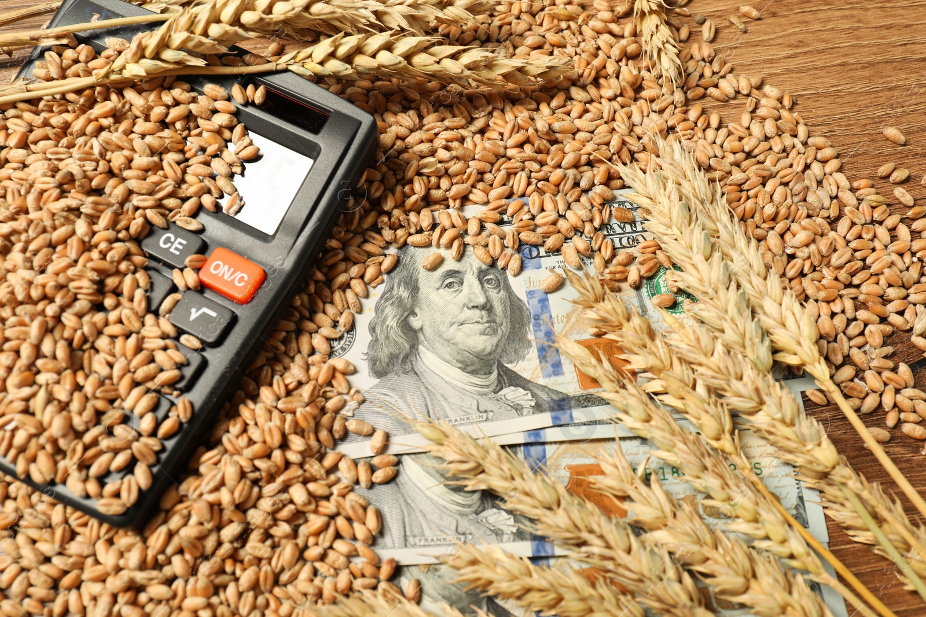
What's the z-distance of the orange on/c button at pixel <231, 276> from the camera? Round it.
Depth: 15 centimeters.
